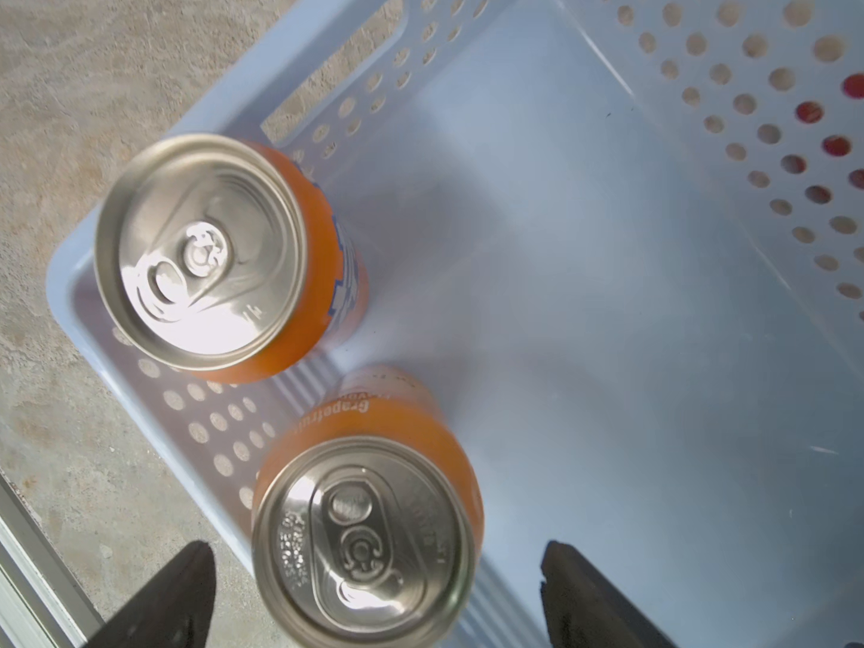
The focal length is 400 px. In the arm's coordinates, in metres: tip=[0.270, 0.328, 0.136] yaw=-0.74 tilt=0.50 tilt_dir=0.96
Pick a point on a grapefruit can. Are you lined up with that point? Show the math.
Grapefruit can: at (367, 535)
Going straight down, the gripper lands at: (379, 555)
Error right in the image ≈ -0.003 m
Error up in the image ≈ 0.004 m
Image right, in the arm's axes = (cos(yaw), sin(yaw)) = (cos(-0.74), sin(-0.74)) = (0.738, -0.674)
Image up, in the arm's axes = (-sin(yaw), cos(yaw)) = (0.674, 0.738)
Move = error right × image right + error up × image up = -0.003 × (0.738, -0.674) + 0.004 × (0.674, 0.738) = (0.000, 0.005) m
Target = tip + move = (0.270, 0.328) + (0.000, 0.005) = (0.270, 0.333) m
Length of the move = √(0.000² + 0.005²) = 0.005 m
Lined up (within 0.02 m)? 0.005 < 0.02, so yes
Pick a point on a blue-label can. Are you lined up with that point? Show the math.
Blue-label can: at (200, 249)
Going straight down, the gripper lands at: (379, 555)
Error right in the image ≈ -0.046 m
Error up in the image ≈ 0.069 m
Image right, in the arm's axes = (cos(yaw), sin(yaw)) = (cos(-0.74), sin(-0.74)) = (0.738, -0.674)
Image up, in the arm's axes = (-sin(yaw), cos(yaw)) = (0.674, 0.738)
Move = error right × image right + error up × image up = -0.046 × (0.738, -0.674) + 0.069 × (0.674, 0.738) = (0.013, 0.082) m
Target = tip + move = (0.270, 0.328) + (0.013, 0.082) = (0.283, 0.410) m
Length of the move = √(0.013² + 0.082²) = 0.083 m
Lined up (within 0.02 m)? 0.083 ≥ 0.02, so no
